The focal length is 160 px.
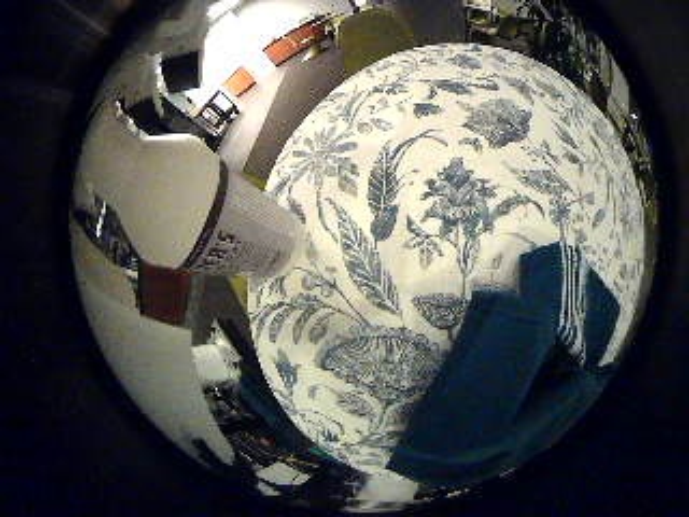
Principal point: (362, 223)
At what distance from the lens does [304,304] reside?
0.146m

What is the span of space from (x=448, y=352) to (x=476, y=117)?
0.251 m

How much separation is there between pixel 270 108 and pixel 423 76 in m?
2.875

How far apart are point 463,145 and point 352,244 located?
158 mm

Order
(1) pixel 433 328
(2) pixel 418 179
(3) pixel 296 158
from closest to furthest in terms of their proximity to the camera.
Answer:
(1) pixel 433 328 → (2) pixel 418 179 → (3) pixel 296 158

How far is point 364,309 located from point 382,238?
0.065 metres

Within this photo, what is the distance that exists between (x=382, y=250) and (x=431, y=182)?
0.081 meters

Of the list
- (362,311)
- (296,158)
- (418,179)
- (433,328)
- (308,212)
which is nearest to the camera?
(433,328)

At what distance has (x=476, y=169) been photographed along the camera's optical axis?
0.140 meters

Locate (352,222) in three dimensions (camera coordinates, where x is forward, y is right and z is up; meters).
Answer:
(0.159, -0.014, -0.006)

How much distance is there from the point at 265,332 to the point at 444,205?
9.47 inches

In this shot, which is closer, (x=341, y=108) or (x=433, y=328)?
(x=433, y=328)

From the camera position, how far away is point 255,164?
1.637 m

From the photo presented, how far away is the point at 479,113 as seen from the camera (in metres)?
0.157

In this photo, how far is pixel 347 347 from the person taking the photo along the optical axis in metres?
0.122

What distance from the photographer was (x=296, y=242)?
0.168 metres

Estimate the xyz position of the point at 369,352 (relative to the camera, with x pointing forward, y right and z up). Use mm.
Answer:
(116, 3, -119)

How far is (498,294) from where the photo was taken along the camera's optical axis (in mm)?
85

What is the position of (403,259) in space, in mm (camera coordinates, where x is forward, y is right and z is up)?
(135, 32, -37)

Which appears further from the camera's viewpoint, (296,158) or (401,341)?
(296,158)

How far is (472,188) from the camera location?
0.445ft

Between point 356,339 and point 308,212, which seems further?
point 308,212

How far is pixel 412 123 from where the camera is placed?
17.7cm
